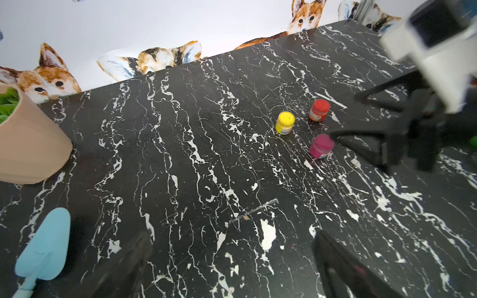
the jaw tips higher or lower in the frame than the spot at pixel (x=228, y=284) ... higher
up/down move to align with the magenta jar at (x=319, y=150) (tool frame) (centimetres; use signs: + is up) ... -5.6
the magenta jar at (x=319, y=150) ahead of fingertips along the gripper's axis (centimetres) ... 20.3
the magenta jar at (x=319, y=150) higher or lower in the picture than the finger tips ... higher
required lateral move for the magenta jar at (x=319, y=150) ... right
